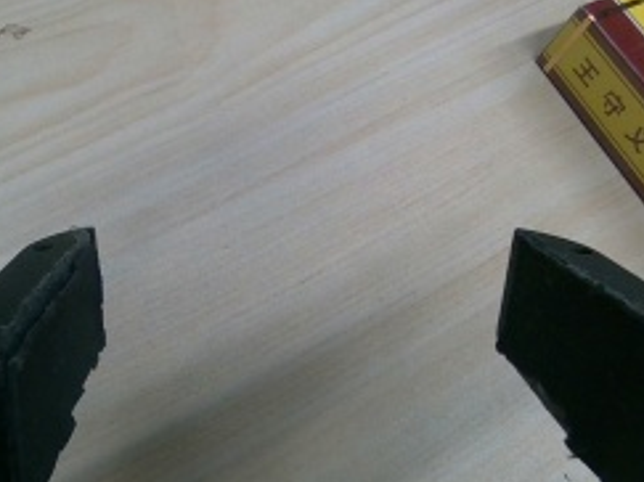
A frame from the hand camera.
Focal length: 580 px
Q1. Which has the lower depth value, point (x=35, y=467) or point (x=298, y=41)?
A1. point (x=35, y=467)

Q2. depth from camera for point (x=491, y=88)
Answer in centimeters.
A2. 17.7 cm

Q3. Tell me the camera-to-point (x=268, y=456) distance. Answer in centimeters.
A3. 12.6 cm

